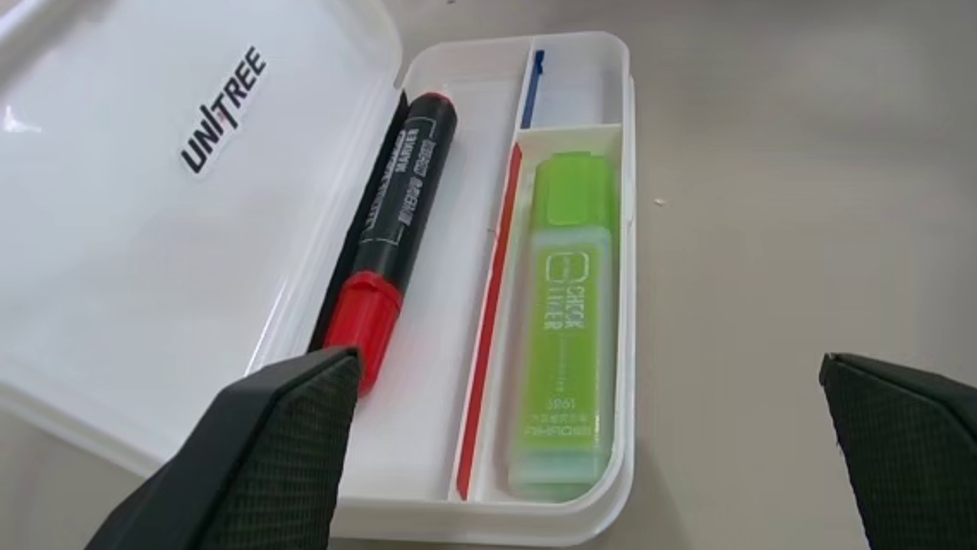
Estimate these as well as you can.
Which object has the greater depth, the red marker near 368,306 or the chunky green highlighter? The red marker.
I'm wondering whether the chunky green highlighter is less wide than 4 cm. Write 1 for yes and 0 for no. 1
